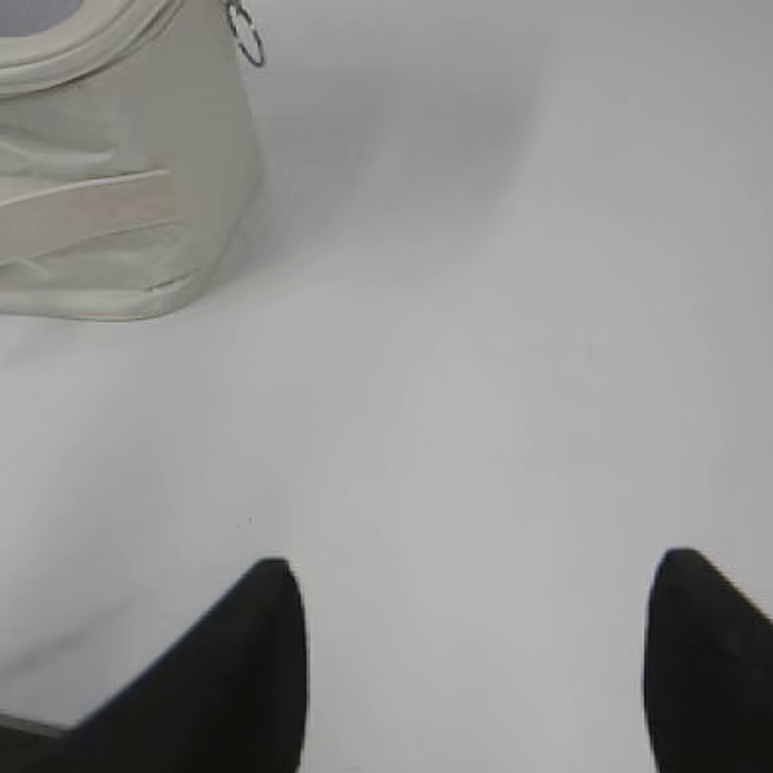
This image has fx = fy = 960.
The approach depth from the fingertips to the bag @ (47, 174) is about 27.4 centimeters.
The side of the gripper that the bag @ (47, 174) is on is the left.
